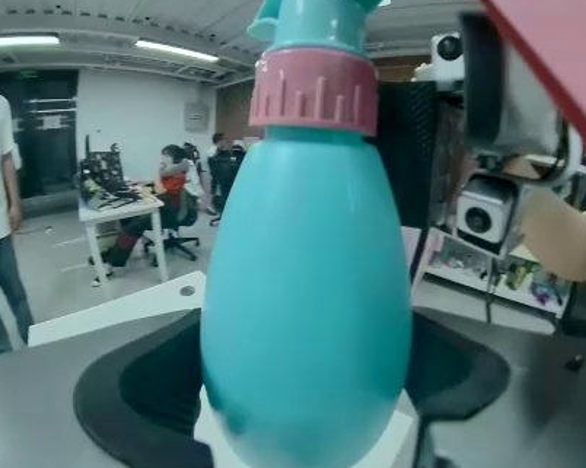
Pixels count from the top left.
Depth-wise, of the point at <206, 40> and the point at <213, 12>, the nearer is the point at <213, 12>.
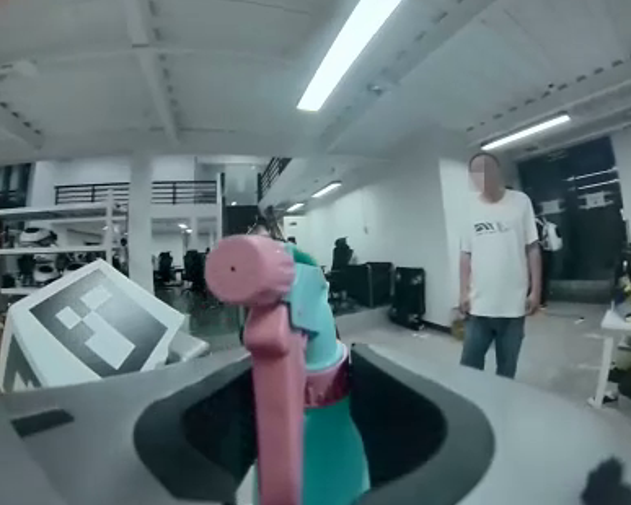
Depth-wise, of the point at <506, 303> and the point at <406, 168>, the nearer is the point at <506, 303>.
